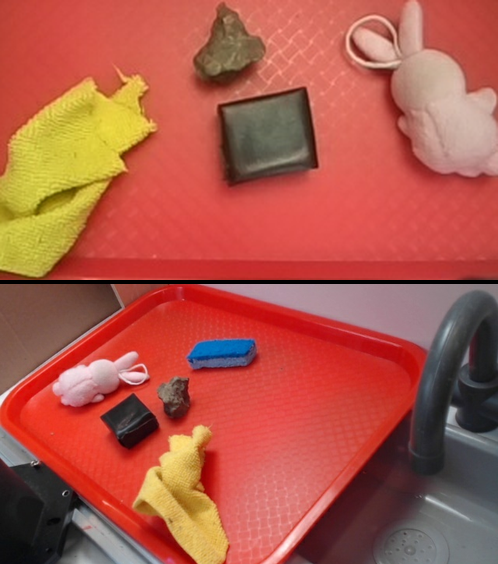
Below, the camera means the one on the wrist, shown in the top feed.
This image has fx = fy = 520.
(1) Planning a pinch grasp on the block at 268,134: how wide is it?
Solution: I'd say 4.8 cm.
(2) Where along the depth axis is the block at 268,134, counting from the camera?
Solution: Somewhere near 26.9 cm.
